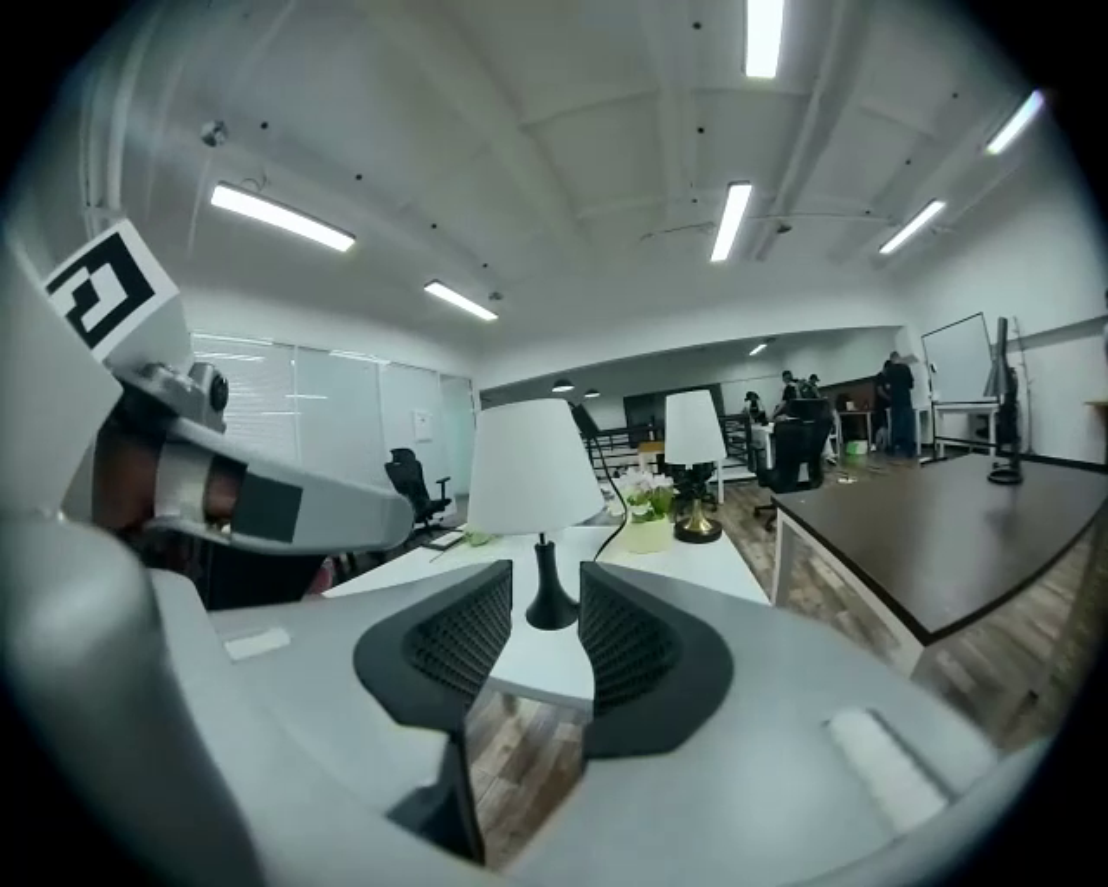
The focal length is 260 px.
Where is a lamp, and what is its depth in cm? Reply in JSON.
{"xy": [534, 470], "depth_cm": 32.3}
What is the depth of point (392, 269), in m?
2.863
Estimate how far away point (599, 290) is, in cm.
388.6
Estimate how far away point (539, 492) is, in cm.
31.6
